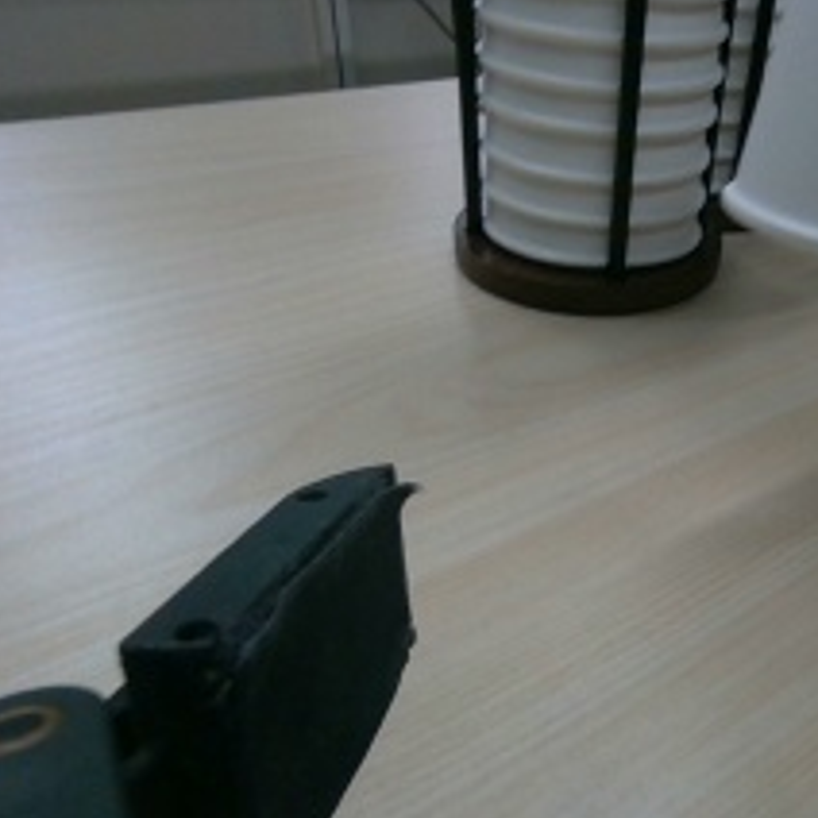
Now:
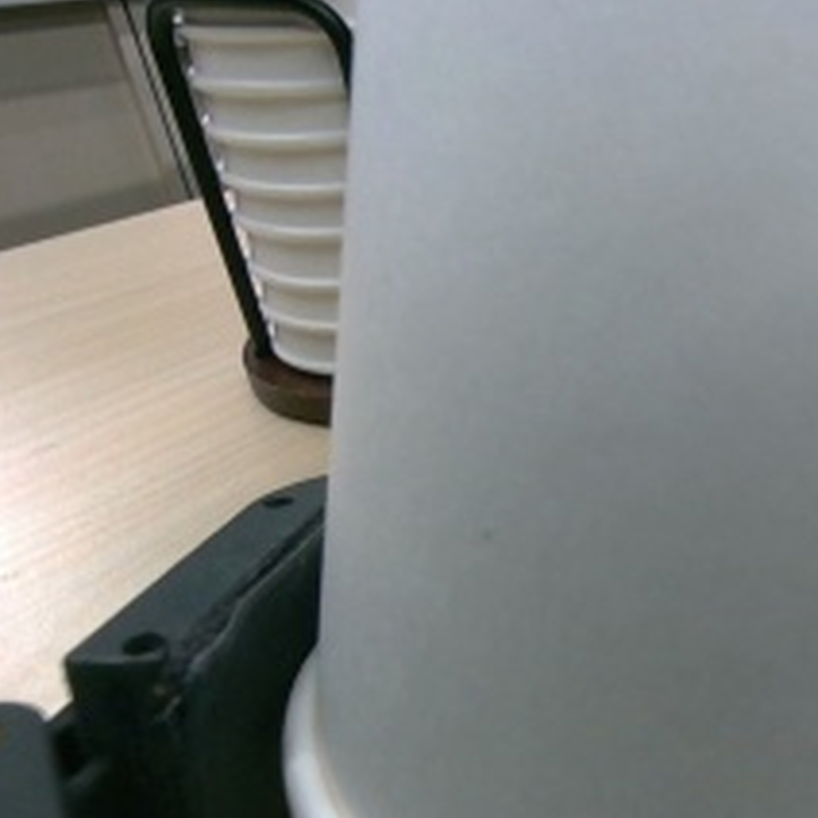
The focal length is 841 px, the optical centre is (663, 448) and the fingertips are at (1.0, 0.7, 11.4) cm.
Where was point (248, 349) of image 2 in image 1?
[460, 222]
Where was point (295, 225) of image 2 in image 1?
[544, 114]
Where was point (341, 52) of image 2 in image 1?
out of view
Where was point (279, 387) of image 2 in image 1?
[487, 262]
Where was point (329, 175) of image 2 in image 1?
[594, 72]
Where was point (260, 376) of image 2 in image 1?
[468, 249]
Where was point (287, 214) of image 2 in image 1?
[538, 102]
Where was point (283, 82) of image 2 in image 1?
out of view
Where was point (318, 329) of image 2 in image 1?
[534, 214]
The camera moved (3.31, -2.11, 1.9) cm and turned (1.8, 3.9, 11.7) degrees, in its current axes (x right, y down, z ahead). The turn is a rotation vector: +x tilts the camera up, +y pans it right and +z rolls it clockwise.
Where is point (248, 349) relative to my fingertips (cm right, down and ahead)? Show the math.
In image 1: (460, 222)
Lens distortion: small
Without the rotation = (460, 222) rotated by (-1.8, -3.9, -11.7) degrees = (361, 298)
Shift in x = 361 − 248 = 113 px
Pixels from centre = 361 − 663 = -302 px
Depth = (focal length × move right − pixels from centre × move ahead) ÷ shift = (841 × 3.31 − (-302) × 1.9) ÷ 113 = (2783.71 − (-573.8)) ÷ 113 = 3357.51 ÷ 113 = 29.7 cm
Right of the camera = (x − centre x) × depth ÷ focal length = (248 − 663) × 29.7 ÷ 841 = -14.7 cm
Down from the camera = (y − centre y) × depth ÷ focal length = (349 − 448) × 29.7 ÷ 841 = -3.5 cm
Offset = (right, down, depth) − fingertips = (-14.7, -3.5, 29.7) − (1.0, 0.7, 11.4) = (-15.7, -4.2, 18.3) cm
Would the fingertips close on that exact spot? no
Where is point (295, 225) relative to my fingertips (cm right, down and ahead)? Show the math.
In image 1: (544, 114)
Lens distortion: small
Without the rotation = (544, 114) rotated by (-1.8, -3.9, -11.7) degrees = (424, 176)
Shift in x = 424 − 295 = 129 px
Pixels from centre = 424 − 663 = -239 px
Depth = (focal length × move right − pixels from centre × move ahead) ÷ shift = (841 × 3.31 − (-239) × 1.9) ÷ 129 = (2783.71 − (-454.1)) ÷ 129 = 3237.81 ÷ 129 = 25.1 cm
Right of the camera = (x − centre x) × depth ÷ focal length = (295 − 663) × 25.1 ÷ 841 = -11.0 cm
Down from the camera = (y − centre y) × depth ÷ focal length = (225 − 448) × 25.1 ÷ 841 = -6.7 cm
Offset = (right, down, depth) − fingertips = (-11.0, -6.7, 25.1) − (1.0, 0.7, 11.4) = (-12.0, -7.4, 13.7) cm
Would the fingertips close on that exact spot? no
